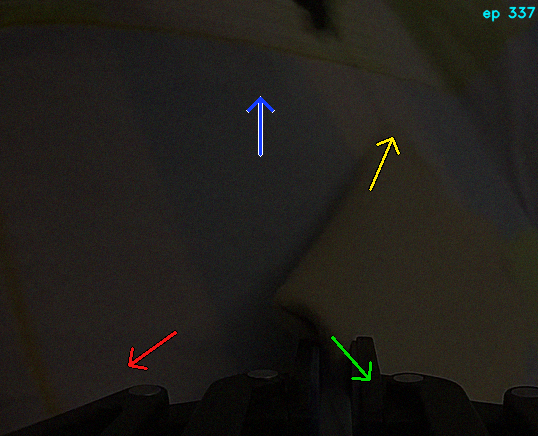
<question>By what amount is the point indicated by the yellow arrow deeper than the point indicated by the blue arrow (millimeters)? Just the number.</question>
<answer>68</answer>
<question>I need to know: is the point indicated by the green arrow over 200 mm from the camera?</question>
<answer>No</answer>
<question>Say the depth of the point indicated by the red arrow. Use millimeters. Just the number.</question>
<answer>171</answer>
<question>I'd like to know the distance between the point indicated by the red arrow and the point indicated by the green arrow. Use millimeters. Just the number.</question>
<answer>95</answer>
